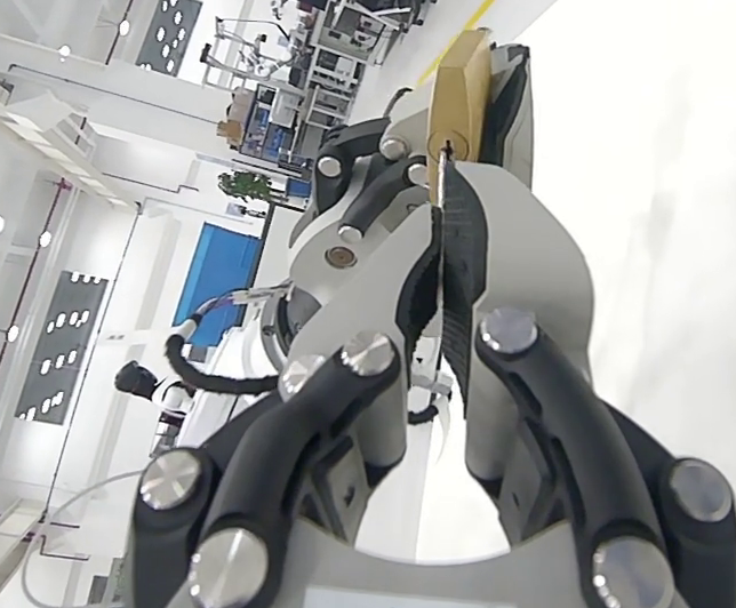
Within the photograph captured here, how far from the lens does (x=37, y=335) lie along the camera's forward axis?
6.08 meters

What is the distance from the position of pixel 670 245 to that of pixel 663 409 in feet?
0.31

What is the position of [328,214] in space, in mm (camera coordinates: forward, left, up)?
(216, 12, 36)

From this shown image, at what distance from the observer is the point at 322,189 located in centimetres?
21.5

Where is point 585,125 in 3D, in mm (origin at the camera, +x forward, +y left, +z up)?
(409, -179, 142)

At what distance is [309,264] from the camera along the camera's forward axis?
0.23m

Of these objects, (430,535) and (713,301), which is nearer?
(713,301)

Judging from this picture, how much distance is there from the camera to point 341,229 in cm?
20.9

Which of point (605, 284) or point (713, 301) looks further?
point (605, 284)

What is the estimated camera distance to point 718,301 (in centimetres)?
27.4

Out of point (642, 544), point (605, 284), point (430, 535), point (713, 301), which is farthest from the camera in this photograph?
point (430, 535)

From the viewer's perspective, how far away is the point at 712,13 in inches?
11.47

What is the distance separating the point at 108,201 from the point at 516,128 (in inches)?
260.55

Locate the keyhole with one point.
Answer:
(448, 146)

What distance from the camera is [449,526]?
56.8 cm

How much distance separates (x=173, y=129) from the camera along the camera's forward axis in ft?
15.59

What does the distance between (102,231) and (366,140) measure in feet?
21.48

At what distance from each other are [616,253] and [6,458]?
705.9 centimetres

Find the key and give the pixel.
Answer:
(454, 213)
